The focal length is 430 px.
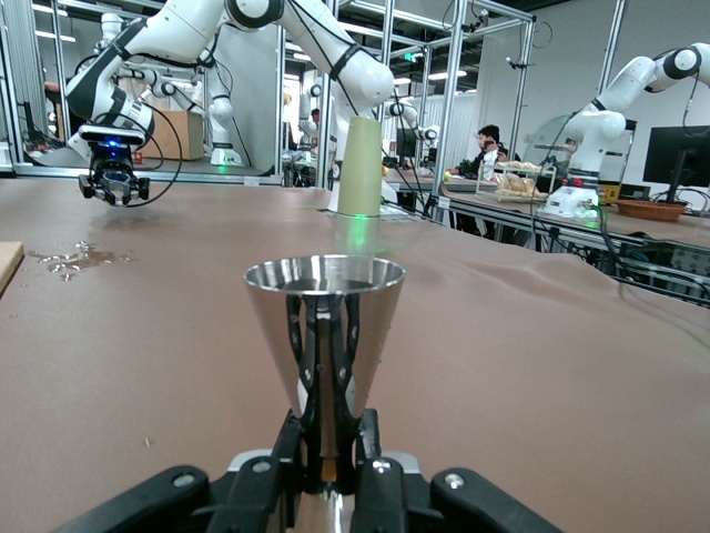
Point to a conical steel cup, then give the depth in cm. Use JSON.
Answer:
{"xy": [323, 334], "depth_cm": 10.7}

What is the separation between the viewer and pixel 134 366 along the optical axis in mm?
355

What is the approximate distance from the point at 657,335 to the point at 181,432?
1.729 ft

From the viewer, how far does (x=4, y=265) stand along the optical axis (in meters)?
0.52

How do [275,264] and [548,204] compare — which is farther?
[548,204]

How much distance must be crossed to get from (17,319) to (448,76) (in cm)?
209.1

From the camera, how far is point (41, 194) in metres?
1.20

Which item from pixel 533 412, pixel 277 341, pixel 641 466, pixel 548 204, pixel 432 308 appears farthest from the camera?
pixel 548 204

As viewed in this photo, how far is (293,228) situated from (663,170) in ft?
8.13

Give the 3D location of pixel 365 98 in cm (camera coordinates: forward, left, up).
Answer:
(100.6, -1.6, 40.6)

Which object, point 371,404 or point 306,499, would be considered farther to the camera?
point 371,404

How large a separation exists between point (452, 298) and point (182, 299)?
0.35 m

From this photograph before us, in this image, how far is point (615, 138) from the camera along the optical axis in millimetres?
1552

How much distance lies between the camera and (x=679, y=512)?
0.24 metres

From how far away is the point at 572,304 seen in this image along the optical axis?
0.60 metres

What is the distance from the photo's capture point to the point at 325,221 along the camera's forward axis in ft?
3.65

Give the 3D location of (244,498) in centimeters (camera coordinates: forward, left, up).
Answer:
(10.1, 2.7, -5.4)

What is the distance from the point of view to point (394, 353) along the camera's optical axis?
41.7 centimetres
